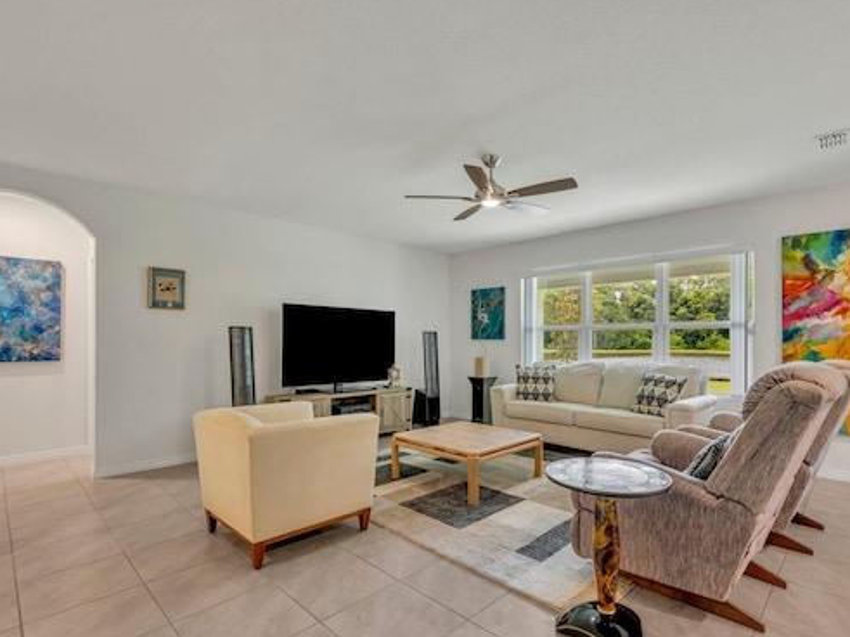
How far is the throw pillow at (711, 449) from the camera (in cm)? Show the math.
Opposite edges: (740, 424), (698, 479)
Physical size ≈ 31.9 cm
Size in the image = √((740 - 698)² + (479 - 424)²) = 69 px
Focal length ≈ 460 px
Distance from the camera = focal length · physical size / size in the image = 460 · 31.9 / 69 = 212.7 cm
